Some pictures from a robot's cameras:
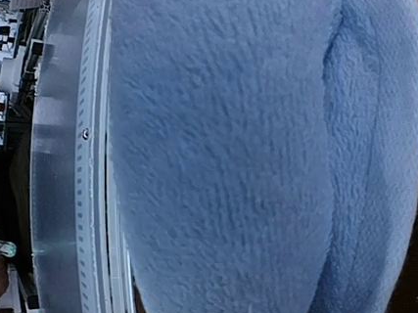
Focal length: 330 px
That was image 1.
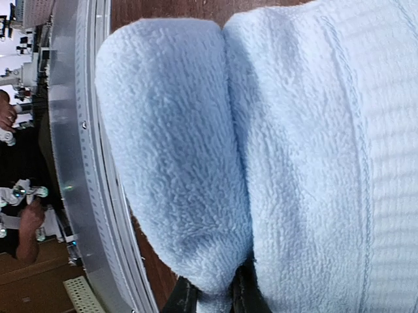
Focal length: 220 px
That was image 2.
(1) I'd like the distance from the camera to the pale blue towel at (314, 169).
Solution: 2.4 inches
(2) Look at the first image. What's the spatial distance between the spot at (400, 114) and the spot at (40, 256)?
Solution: 24.1 inches
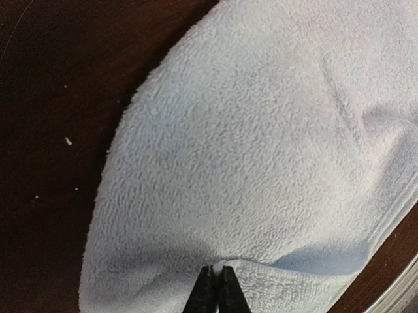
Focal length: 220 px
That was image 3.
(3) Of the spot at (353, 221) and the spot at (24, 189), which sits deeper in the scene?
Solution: the spot at (353, 221)
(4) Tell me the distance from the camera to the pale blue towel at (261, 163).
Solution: 3.8 inches
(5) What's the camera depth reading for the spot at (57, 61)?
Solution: 2.8 inches
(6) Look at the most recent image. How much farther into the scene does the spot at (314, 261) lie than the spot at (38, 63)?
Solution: 1.8 inches
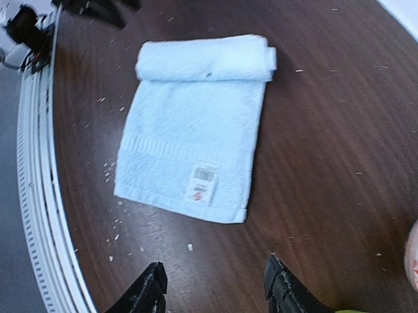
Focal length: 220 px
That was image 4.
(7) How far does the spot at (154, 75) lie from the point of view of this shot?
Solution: 11.4 inches
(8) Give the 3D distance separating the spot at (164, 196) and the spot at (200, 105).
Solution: 4.9 inches
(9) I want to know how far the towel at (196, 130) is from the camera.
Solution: 10.7 inches
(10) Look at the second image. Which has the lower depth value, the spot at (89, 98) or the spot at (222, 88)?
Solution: the spot at (222, 88)
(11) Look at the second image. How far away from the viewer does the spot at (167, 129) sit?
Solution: 2.2 inches
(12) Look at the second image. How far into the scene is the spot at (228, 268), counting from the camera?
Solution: 2.7 inches
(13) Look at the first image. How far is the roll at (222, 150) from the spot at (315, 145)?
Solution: 0.7 inches
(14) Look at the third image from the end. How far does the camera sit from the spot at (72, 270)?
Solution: 68.6 inches
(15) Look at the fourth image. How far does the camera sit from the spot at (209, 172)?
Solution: 10.0 inches
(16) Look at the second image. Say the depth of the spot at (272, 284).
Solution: 2.6 inches
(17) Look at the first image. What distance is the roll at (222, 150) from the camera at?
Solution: 2.3 inches
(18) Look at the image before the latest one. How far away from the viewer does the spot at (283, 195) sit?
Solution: 4.0 inches
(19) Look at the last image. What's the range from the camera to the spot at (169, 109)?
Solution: 11.3 inches
